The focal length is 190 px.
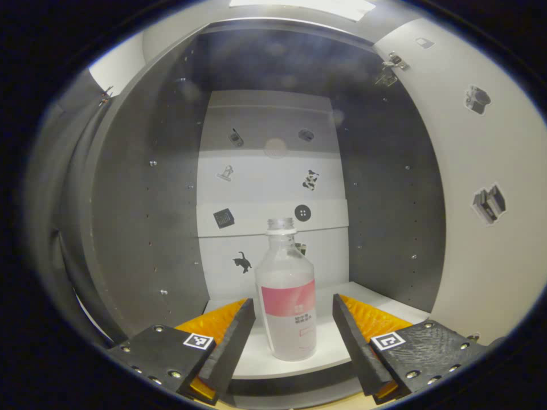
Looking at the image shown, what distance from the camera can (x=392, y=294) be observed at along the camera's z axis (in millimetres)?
267

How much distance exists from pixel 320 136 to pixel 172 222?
445 mm

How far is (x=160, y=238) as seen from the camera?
196mm

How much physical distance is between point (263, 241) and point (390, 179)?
31.2cm

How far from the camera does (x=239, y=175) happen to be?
1.403 ft

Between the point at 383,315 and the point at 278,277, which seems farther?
the point at 278,277

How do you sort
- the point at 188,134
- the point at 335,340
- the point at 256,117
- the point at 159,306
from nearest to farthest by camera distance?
the point at 159,306 → the point at 335,340 → the point at 188,134 → the point at 256,117

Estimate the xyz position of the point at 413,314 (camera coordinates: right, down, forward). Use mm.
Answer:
(234, 218, 187)

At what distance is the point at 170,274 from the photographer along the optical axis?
20.1cm

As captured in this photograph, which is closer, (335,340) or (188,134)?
(335,340)

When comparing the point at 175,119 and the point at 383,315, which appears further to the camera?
the point at 175,119

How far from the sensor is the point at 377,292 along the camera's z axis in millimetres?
316

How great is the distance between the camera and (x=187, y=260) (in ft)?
0.944

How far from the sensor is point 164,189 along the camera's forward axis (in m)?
0.220

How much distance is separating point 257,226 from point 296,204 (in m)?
0.111

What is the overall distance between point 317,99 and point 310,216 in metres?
0.433

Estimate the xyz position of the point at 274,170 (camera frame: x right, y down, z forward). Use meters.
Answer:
(0.001, -0.097, 0.443)

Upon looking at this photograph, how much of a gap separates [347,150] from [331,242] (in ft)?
0.912

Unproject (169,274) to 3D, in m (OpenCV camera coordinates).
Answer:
(-0.143, 0.103, 0.200)

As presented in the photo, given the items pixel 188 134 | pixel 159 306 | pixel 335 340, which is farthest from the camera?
pixel 188 134

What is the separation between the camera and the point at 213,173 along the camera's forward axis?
0.419 metres

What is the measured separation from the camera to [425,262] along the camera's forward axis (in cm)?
20.0

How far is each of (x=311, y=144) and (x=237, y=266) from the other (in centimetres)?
40.6
